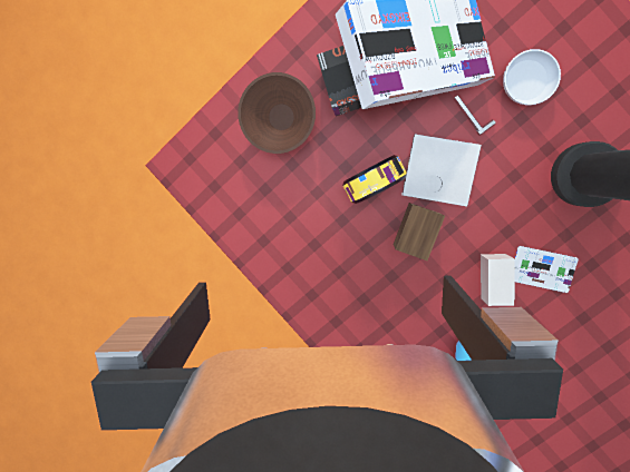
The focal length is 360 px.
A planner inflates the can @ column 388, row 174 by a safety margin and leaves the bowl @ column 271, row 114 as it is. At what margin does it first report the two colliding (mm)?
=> Roughly 79 mm
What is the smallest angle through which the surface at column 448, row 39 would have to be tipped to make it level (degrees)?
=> Roughly 33°
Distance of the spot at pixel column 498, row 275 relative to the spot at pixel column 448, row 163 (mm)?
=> Roughly 174 mm
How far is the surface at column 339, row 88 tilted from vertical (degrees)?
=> Roughly 90°
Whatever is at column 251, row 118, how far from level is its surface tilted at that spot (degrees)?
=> Roughly 46°
